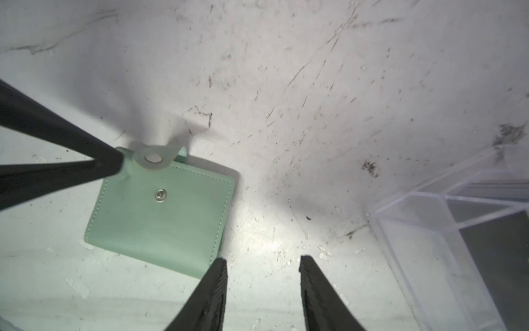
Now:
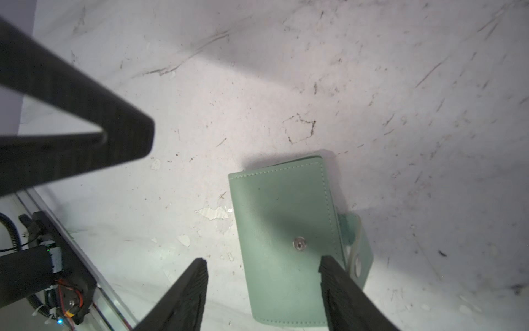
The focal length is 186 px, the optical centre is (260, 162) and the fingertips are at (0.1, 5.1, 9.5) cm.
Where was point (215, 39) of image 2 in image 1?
[101, 17]
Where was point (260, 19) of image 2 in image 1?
[150, 4]
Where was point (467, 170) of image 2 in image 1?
[321, 153]
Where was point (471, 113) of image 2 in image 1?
[323, 108]
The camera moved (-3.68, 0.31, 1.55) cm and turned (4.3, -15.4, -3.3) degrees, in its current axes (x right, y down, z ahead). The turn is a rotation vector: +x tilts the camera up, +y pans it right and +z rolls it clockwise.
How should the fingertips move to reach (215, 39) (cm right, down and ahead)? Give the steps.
In image 1: (101, 17)
Lens distortion: small
Corrected for the turn = (101, 17) rotated by (-4.3, 15.4, 3.3) degrees = (184, 52)
Disparity in x = 184 - 215 = -31 px
Pixels from centre = 184 - 260 = -76 px
Depth = (focal length × move right - pixels from centre × move ahead) / disparity = (186 × (-3.68) - (-76) × 1.55) / (-31) = (-684.48 - (-117.8)) / (-31) = -566.68 / (-31) = 18.3 cm
Right of the camera ≈ -4.5 cm
Down from the camera ≈ -11.2 cm
Offset = (right, down, depth) - fingertips = (-4.5, -11.2, 18.3) - (0.1, 5.1, 9.5) = (-4.6, -16.3, 8.8) cm
Would closing now pinch that exact spot? no
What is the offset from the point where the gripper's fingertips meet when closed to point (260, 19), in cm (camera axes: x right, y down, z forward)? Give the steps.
In image 1: (150, 4)
Lens distortion: small
Corrected for the turn = (150, 4) rotated by (-4.3, 15.4, 3.3) degrees = (221, 37)
Disparity in x = 221 - 260 = -39 px
Pixels from centre = 221 - 260 = -39 px
Depth = (focal length × move right - pixels from centre × move ahead) / disparity = (186 × (-3.68) - (-39) × 1.55) / (-39) = (-684.48 - (-60.45)) / (-39) = -624.03 / (-39) = 16.0 cm
Right of the camera ≈ -0.1 cm
Down from the camera ≈ -11.4 cm
Offset = (right, down, depth) - fingertips = (-0.1, -11.4, 16.0) - (0.1, 5.1, 9.5) = (-0.2, -16.5, 6.5) cm
Would closing now pinch that exact spot? no
